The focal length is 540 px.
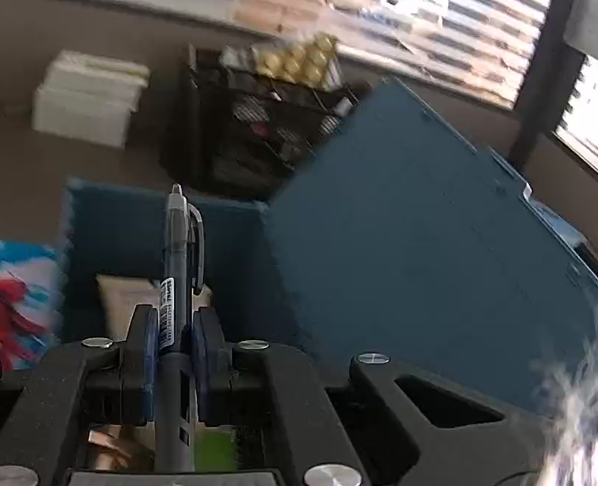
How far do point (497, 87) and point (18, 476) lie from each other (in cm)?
65.1

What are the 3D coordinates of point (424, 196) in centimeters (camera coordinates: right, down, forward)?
(5.2, -1.8, 22.1)

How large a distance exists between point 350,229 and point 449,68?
41.5 cm

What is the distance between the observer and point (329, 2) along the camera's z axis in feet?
1.715

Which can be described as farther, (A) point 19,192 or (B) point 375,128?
(A) point 19,192

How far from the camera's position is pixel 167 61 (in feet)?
1.700

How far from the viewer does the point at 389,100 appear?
0.874ft

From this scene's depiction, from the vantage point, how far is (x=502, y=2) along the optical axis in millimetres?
550

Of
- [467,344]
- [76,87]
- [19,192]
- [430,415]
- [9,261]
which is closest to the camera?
[430,415]

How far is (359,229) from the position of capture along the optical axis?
242 mm

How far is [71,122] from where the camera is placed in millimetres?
484

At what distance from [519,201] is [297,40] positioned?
38.8 centimetres

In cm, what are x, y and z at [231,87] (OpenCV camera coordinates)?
(-5.8, -13.7, 46.8)

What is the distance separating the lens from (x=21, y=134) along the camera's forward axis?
18.51 inches

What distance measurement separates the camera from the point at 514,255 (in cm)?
17.8

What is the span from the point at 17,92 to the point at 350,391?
1.783 feet

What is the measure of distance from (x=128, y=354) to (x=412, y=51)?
0.547 metres

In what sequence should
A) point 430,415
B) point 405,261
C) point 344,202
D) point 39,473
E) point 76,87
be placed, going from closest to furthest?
point 39,473 → point 430,415 → point 405,261 → point 344,202 → point 76,87

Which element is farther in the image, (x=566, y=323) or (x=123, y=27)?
(x=123, y=27)

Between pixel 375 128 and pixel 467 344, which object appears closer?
pixel 467 344

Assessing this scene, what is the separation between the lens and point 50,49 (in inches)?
19.18

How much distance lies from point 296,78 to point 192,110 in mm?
111

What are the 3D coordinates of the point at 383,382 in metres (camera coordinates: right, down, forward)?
(0.014, 0.022, 0.086)
